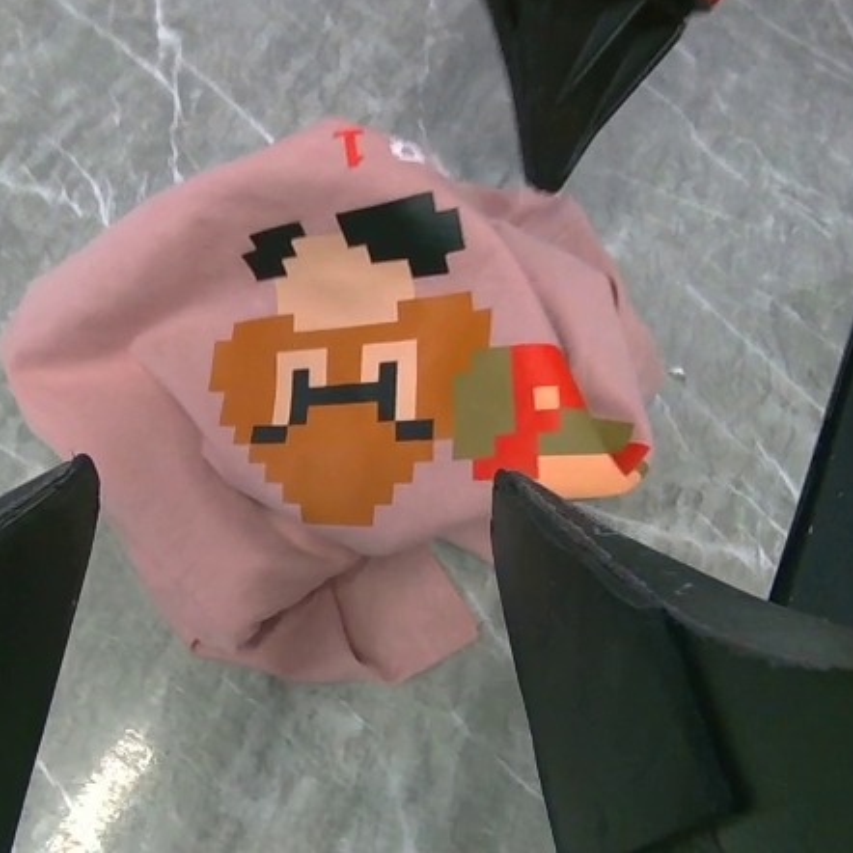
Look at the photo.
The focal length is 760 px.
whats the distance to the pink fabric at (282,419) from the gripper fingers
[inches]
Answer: 4.9
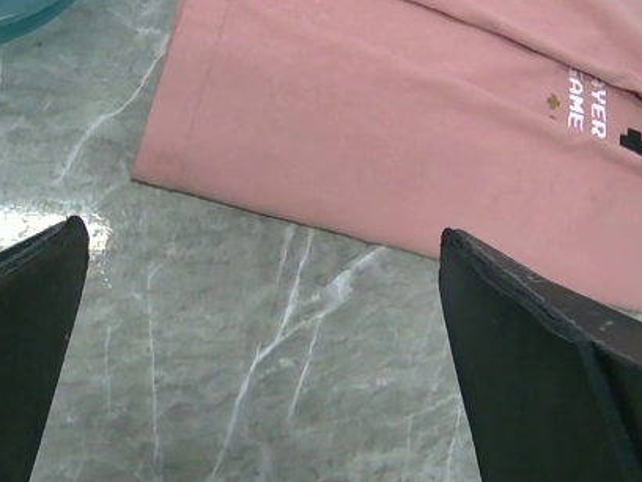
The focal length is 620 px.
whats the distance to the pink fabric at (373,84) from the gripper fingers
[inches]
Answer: 10.5
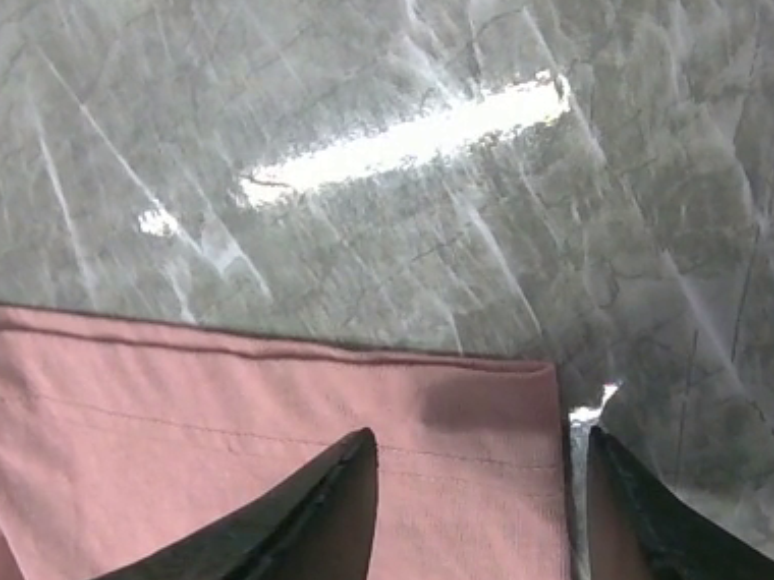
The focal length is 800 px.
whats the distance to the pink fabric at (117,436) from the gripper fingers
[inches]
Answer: 4.2
